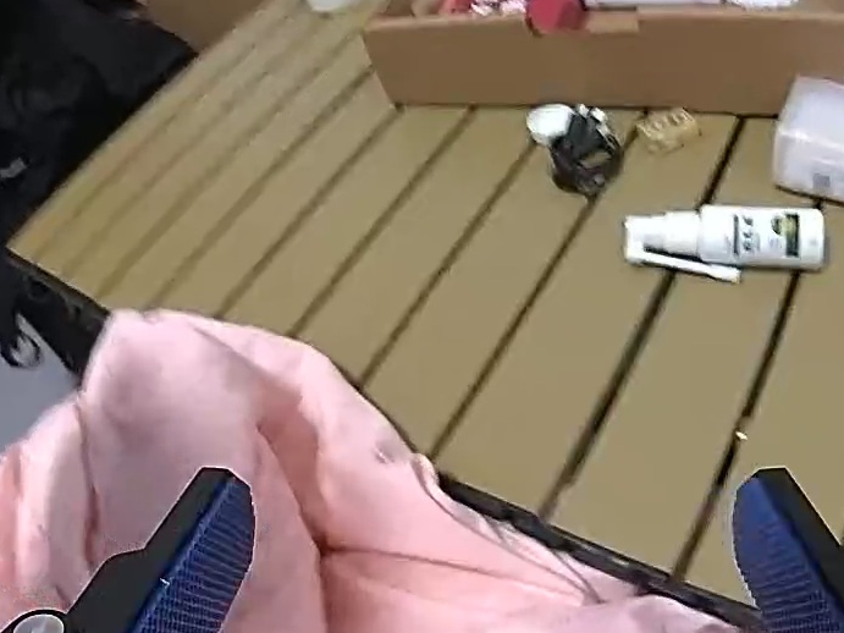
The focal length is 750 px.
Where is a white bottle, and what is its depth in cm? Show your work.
Location: (740, 237)
Opposite edges: (625, 237), (825, 237)
Span in the image = 825 − 625 = 200 px
Actual span ≈ 9.8 cm
Distance from the camera = focal length × actual span / span in the image = 750 × 9.8 / 200 = 36.8 cm
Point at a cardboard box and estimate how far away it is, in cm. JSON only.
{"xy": [706, 61], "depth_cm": 41.0}
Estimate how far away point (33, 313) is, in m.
0.906
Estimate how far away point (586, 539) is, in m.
0.286
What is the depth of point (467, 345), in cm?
36.6
